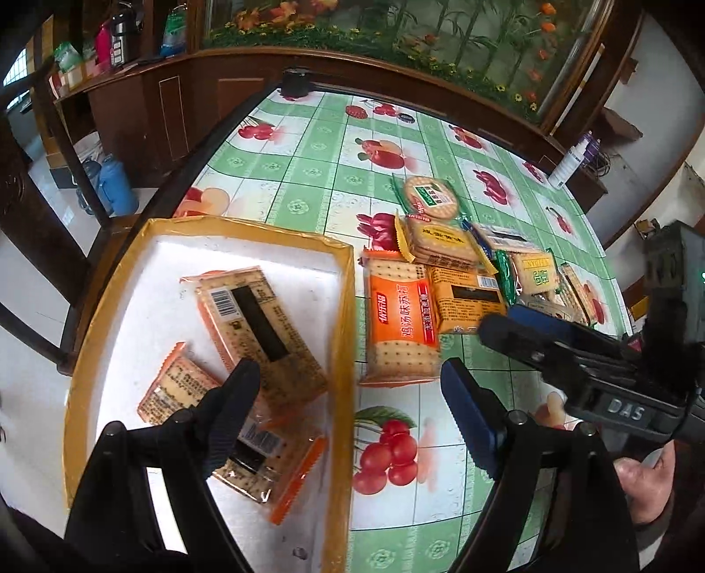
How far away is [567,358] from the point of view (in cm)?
8.8

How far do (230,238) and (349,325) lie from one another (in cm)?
11.8

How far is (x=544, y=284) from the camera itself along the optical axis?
0.256 meters

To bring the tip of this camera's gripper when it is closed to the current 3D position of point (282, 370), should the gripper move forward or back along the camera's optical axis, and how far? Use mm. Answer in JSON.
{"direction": "forward", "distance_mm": 29}

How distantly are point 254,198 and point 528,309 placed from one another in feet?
0.923

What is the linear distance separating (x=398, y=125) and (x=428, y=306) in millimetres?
388

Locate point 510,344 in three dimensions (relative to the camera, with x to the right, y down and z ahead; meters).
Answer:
(0.081, 0.027, 0.117)

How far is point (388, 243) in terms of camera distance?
27.4 cm

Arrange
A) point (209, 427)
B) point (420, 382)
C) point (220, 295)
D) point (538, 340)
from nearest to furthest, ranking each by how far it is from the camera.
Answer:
point (209, 427), point (538, 340), point (220, 295), point (420, 382)

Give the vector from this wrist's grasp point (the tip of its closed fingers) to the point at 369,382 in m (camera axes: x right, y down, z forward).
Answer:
(0.015, 0.033, 0.063)

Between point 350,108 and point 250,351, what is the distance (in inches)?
18.58

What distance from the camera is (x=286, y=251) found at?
211 mm

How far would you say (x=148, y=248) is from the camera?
0.190m

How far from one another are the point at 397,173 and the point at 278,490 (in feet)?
1.224

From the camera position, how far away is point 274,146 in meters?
0.324

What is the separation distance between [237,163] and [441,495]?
40.7 centimetres

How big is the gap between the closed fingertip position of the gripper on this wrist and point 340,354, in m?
0.041

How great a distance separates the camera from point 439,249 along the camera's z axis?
0.782 feet

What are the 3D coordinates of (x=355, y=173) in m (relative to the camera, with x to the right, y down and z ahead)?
(0.008, -0.149, 0.324)

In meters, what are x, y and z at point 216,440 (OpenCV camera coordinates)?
(-0.042, 0.047, 0.069)

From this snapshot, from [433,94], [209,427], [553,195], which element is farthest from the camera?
[433,94]

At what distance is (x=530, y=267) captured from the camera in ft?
0.832

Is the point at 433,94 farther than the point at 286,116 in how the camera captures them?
Yes

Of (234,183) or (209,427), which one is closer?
(209,427)

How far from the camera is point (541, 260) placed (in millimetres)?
260

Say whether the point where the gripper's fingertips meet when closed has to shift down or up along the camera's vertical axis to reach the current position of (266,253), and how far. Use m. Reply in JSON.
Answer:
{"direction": "up", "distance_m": 0.065}

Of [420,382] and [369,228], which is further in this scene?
[369,228]
